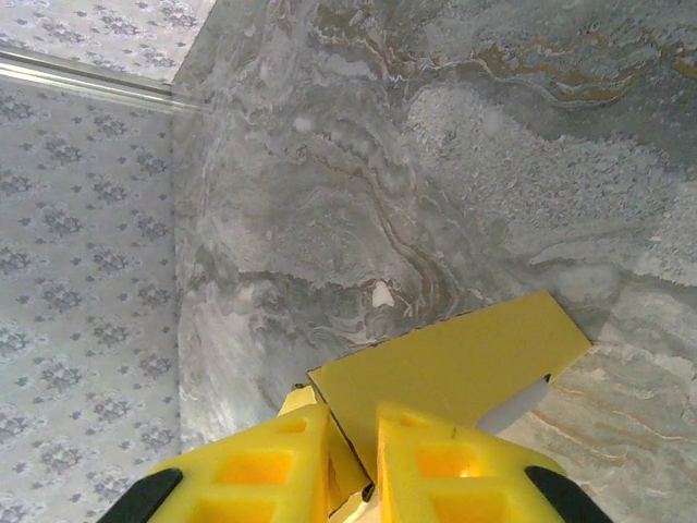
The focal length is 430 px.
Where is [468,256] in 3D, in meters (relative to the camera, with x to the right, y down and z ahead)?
(0.064, -0.003, 0.229)

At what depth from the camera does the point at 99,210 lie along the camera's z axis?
0.69 meters

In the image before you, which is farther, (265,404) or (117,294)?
(117,294)

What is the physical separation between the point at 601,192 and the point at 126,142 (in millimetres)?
758

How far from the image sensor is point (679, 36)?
0.15m

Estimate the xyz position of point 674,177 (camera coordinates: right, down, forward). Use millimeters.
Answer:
(119, -31, 154)

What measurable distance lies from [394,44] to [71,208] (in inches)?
24.05

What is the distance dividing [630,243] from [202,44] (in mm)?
631

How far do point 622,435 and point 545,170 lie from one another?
4.56 inches

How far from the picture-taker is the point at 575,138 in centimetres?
18.3

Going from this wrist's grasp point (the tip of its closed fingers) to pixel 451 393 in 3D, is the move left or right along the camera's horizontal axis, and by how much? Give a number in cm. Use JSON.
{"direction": "right", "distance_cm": 2.8}

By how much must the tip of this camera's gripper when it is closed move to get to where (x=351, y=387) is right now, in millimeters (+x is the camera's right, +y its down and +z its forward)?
(-1, -4, 15)

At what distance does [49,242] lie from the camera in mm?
641

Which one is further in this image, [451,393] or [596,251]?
[596,251]

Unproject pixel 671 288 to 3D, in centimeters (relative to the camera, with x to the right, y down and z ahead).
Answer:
(11.8, 1.0, 15.5)

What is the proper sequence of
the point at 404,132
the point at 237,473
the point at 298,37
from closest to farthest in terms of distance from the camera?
the point at 237,473, the point at 404,132, the point at 298,37

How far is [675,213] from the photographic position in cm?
15.4

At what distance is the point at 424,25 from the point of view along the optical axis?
10.08 inches

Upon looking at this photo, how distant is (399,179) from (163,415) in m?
0.62

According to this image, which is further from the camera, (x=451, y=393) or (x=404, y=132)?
(x=404, y=132)

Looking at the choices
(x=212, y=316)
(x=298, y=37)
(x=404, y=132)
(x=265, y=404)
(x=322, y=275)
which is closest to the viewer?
(x=404, y=132)

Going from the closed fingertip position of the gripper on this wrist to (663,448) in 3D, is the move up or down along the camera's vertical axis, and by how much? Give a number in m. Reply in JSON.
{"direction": "down", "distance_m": 0.034}

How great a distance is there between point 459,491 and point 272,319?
1.223ft

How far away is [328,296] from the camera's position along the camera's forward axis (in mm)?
340

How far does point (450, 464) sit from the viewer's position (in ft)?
0.24

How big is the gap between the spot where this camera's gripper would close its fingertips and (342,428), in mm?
6

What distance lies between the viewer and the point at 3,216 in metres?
0.61
